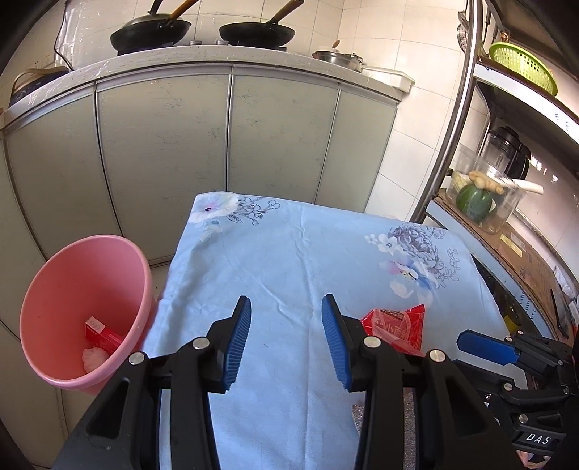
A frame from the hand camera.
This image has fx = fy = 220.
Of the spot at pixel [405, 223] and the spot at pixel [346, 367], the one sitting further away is the spot at pixel [405, 223].
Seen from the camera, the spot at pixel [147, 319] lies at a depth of 18.1 cm.
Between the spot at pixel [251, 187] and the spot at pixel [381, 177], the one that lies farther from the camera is the spot at pixel [381, 177].
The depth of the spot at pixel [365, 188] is 109.6 cm.
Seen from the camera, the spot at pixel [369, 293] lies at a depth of 26.0 cm.
